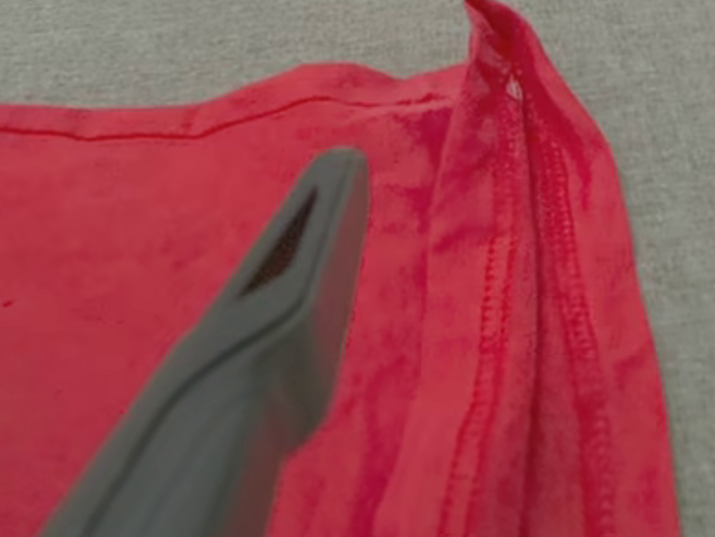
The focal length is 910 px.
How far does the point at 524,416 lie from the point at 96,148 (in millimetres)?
135

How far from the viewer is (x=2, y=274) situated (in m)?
0.223

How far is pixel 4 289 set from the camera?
22.0 cm

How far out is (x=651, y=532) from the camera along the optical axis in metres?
0.153

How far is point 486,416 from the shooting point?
0.162 m

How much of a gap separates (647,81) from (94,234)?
0.446ft

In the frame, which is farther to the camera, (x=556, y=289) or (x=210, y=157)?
(x=210, y=157)

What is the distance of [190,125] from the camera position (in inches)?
9.29

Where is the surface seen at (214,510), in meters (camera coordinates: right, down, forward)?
(-0.010, 0.016, 0.069)

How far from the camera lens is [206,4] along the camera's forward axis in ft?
0.912

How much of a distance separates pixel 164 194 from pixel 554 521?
4.71 inches

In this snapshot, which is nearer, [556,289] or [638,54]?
[556,289]

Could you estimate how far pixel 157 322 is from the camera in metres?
0.203

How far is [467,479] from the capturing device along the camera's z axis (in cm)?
15.5

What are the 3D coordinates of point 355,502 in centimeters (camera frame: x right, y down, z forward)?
(0.0, 4.0, 16.8)

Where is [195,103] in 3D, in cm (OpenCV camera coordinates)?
(-4.2, -4.4, 24.7)

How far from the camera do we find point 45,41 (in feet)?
0.931

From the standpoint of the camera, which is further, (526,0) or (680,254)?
(526,0)

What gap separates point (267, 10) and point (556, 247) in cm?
12.9

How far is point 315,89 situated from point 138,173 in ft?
0.153

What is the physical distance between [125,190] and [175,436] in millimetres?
165
